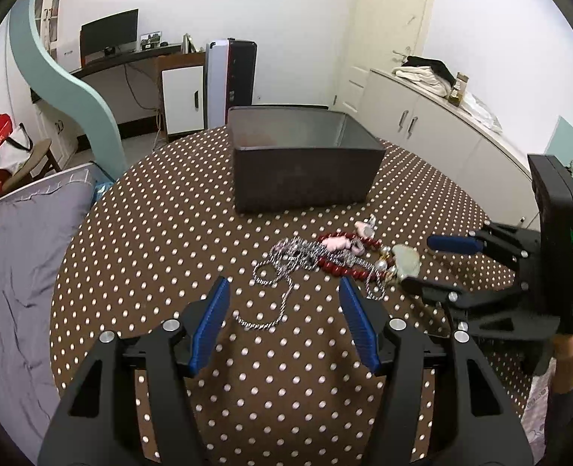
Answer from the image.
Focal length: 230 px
Which sits further from the lens, the open grey box or the surface at column 430, row 155? Answer in a sentence.
The surface at column 430, row 155 is further.
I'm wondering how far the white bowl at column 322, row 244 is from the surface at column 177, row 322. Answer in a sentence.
I can't see the white bowl here.
At which pixel can you see the pale jade pendant, and how far away, in cm?
column 409, row 260, 18.9 cm
Range to the surface at column 349, row 367? Tell me briefly.
Roughly 13.2 cm from the viewpoint.
